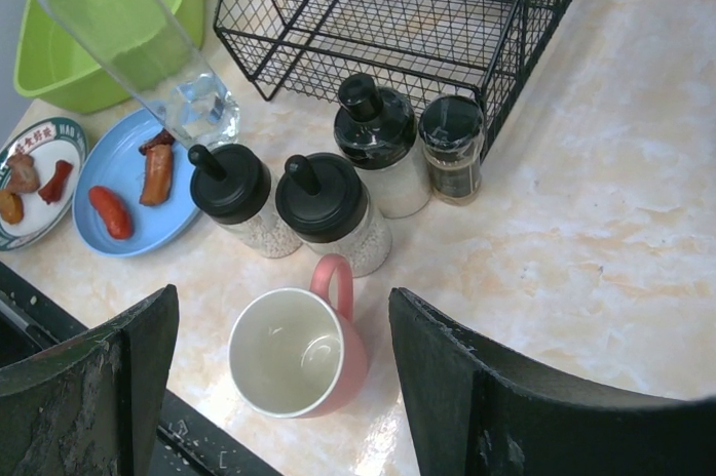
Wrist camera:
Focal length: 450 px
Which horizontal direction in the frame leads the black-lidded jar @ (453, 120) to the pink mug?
left

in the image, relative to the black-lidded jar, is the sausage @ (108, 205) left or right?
left

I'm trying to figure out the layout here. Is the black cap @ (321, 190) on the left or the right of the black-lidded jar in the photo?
left

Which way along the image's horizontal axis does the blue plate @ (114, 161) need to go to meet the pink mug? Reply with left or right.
right

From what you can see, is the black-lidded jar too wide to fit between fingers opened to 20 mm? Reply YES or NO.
YES

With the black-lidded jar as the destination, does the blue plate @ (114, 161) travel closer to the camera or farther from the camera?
closer

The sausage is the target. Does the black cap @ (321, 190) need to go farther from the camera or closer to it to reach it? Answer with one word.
farther

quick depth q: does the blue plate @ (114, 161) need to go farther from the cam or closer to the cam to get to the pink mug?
closer

